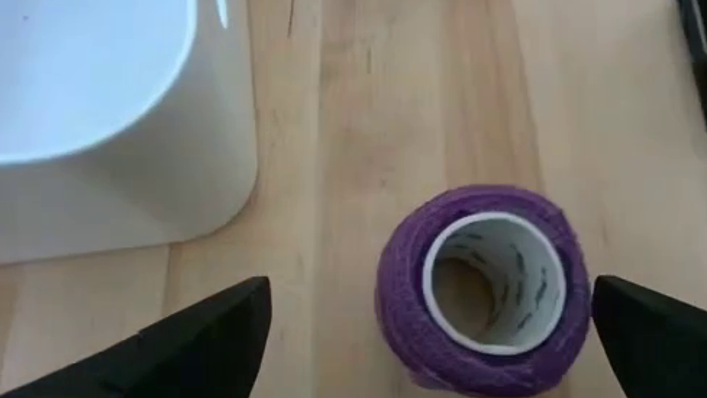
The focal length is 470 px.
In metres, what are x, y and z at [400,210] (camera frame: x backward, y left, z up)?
(-0.154, -0.016, -0.004)

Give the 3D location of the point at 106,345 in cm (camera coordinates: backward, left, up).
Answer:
(-14.4, 7.3, -4.4)

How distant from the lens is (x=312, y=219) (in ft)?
0.507

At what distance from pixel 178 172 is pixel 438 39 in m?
0.114

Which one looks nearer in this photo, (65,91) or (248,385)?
(248,385)

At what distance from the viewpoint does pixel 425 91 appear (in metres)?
0.168

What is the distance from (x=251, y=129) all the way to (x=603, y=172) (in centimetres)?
11.9

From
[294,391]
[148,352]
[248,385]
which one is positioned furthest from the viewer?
[294,391]

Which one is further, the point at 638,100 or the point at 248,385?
the point at 638,100

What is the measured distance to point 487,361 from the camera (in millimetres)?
91

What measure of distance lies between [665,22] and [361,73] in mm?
121

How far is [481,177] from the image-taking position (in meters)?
0.157

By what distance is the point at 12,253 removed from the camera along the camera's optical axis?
13.7 centimetres

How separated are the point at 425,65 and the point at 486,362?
114 millimetres

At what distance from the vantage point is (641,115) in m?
0.162

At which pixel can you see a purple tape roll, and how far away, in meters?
[483, 287], 0.145 meters

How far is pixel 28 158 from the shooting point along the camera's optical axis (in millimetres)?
74

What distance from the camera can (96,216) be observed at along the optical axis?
109 millimetres
